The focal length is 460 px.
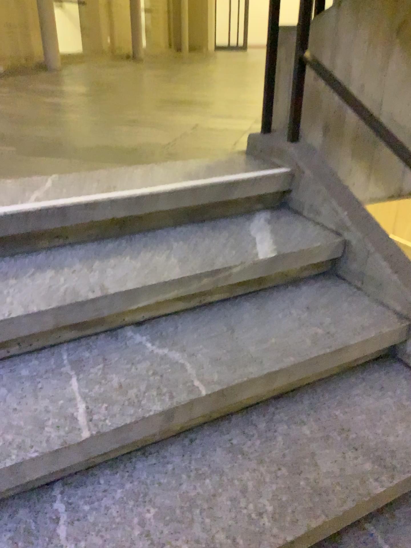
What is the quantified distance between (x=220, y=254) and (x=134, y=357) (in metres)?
0.44

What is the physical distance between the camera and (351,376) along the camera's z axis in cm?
140

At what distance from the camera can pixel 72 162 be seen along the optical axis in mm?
1867

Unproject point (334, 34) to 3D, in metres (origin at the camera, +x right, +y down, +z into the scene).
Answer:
(0.49, -0.89, 1.75)

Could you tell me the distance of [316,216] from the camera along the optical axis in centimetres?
171

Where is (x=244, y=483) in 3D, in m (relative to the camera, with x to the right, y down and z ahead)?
(0.09, 0.50, 1.07)

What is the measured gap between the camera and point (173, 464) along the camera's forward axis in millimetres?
1118

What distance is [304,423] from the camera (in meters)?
1.24

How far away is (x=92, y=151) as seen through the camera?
2.03m

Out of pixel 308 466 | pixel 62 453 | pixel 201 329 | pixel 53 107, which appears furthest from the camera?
pixel 53 107

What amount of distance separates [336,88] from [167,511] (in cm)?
158

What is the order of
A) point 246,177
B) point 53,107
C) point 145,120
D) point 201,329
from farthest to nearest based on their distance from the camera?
point 53,107 > point 145,120 > point 246,177 > point 201,329

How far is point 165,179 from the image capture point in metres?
1.66

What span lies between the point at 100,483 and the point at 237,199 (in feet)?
3.63

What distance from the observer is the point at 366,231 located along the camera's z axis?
1.52 meters

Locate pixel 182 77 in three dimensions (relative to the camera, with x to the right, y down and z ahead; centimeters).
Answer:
(-23, -196, 470)

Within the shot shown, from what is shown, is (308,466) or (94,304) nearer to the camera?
(308,466)

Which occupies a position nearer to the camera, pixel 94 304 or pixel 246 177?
pixel 94 304

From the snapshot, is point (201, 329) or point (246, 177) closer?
point (201, 329)

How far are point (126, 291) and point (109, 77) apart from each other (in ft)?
13.4

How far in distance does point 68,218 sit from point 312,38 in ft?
4.02

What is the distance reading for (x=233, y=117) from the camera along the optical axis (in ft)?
9.27

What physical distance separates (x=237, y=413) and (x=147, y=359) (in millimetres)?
291
